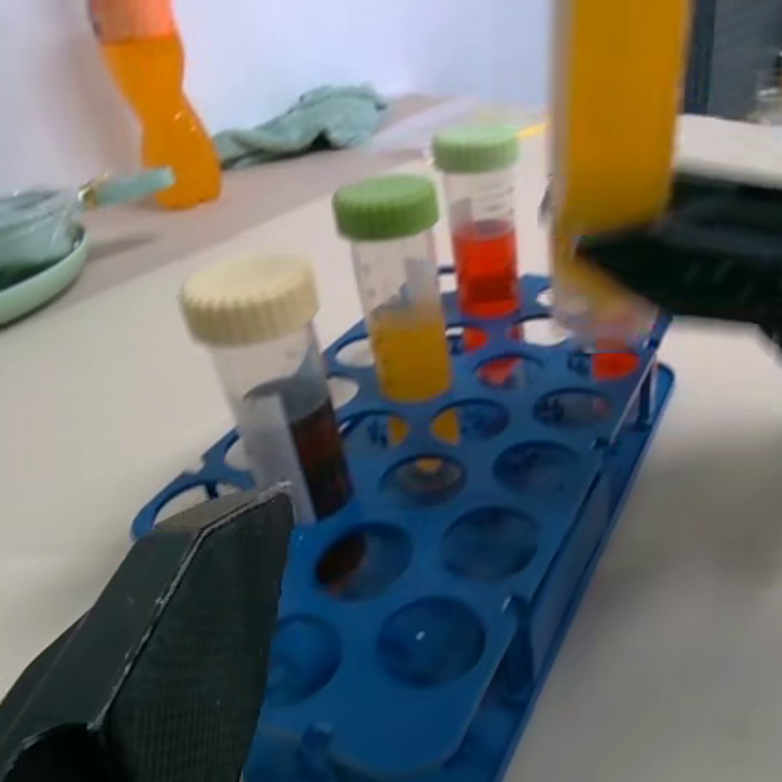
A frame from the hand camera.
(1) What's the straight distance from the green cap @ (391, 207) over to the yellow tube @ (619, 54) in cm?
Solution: 9.5 centimeters
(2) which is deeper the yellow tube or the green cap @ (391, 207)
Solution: the green cap
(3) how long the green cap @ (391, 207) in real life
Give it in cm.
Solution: 3.3 centimeters
